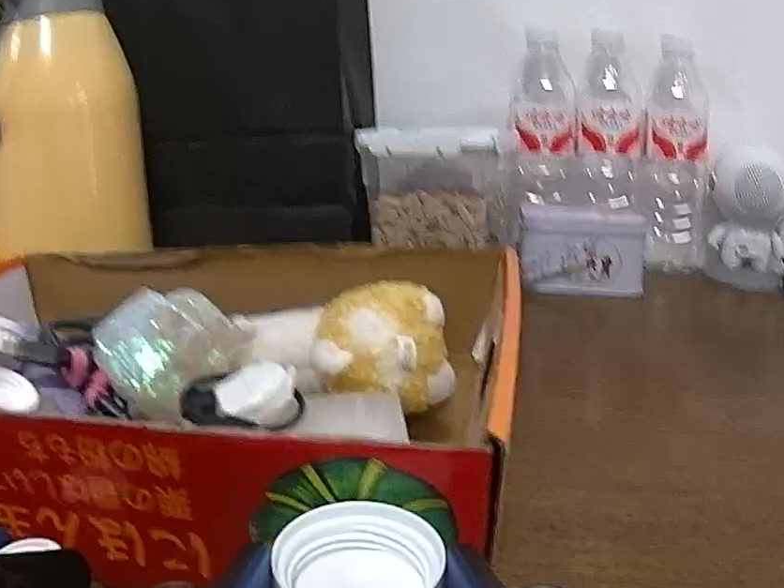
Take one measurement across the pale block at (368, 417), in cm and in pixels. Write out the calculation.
Real size ≈ 3.7 cm
Opposite edges: (302, 412), (404, 420)
Size in the image = sqrt((404 - 302)^2 + (420 - 412)^2) = 102 px
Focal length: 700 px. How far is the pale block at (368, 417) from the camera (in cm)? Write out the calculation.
Depth = focal length * real size / size in the image = 700 * 3.7 / 102 = 25.4 cm
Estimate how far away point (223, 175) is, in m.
0.605
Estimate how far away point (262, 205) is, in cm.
60.6
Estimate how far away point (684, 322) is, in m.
0.479
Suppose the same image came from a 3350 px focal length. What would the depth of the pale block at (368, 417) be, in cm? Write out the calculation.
Depth = focal length * real size / size in the image = 3350 * 3.7 / 102 = 121.5 cm
